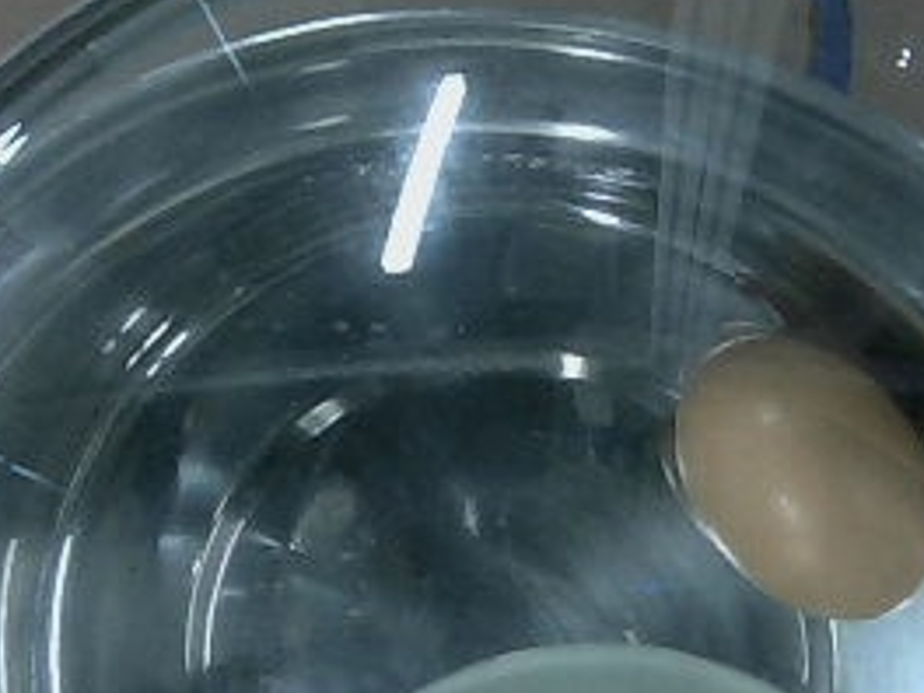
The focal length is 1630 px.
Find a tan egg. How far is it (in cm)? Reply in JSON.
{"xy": [810, 470], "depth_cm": 29.5}
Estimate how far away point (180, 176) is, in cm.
23.2
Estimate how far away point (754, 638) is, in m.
0.311
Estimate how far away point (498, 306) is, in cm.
29.0
